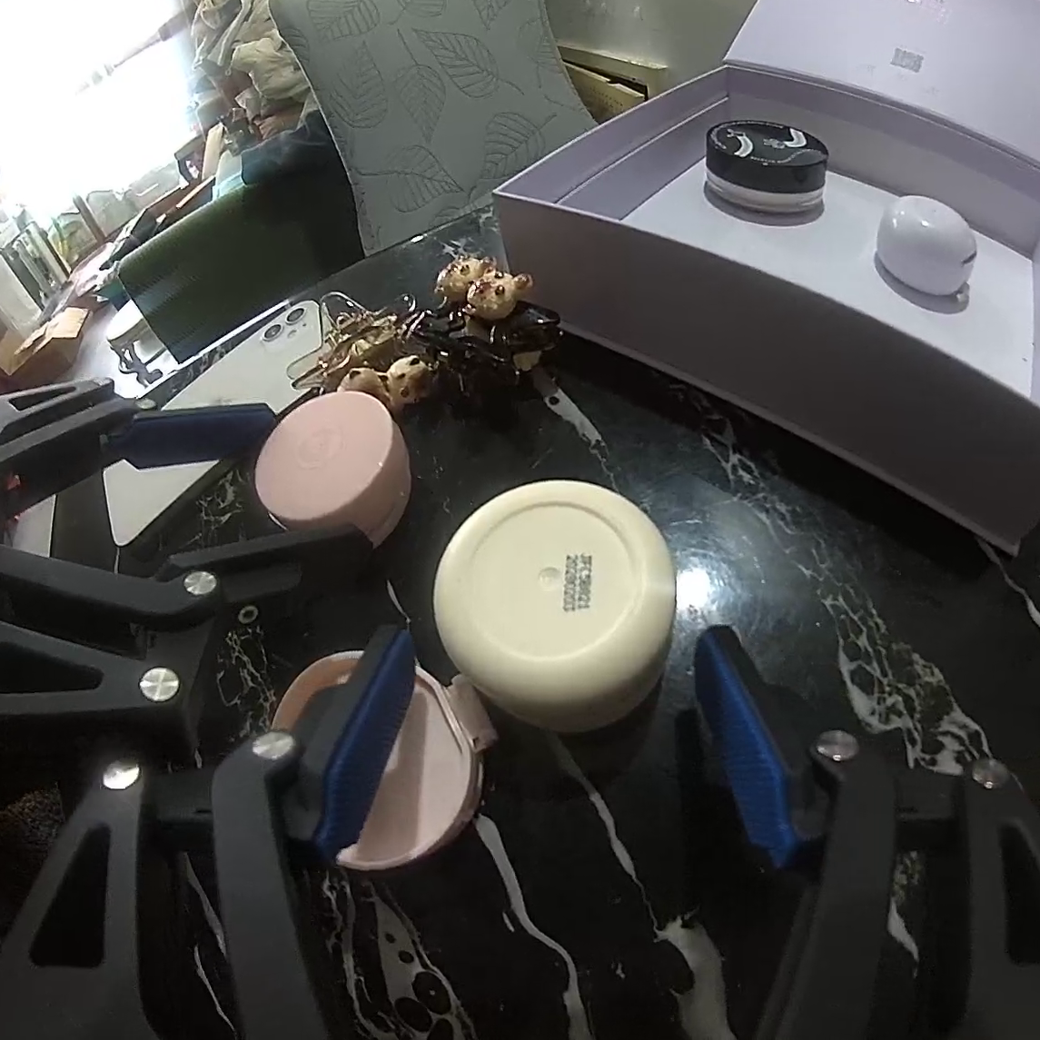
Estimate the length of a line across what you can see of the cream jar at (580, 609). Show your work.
True size: about 5.2 cm
Edges: (437, 570), (671, 635)
Size in the image = sqrt((671 - 437)^2 + (635 - 570)^2) = 243 px
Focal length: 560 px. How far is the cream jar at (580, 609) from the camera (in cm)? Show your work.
Depth = focal length * true size / size in the image = 560 * 5.2 / 243 = 12.0 cm
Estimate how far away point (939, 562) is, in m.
0.149
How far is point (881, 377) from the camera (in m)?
0.141
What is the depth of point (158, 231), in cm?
174.7
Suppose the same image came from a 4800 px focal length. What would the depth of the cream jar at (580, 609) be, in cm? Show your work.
Depth = focal length * true size / size in the image = 4800 * 5.2 / 243 = 102.7 cm
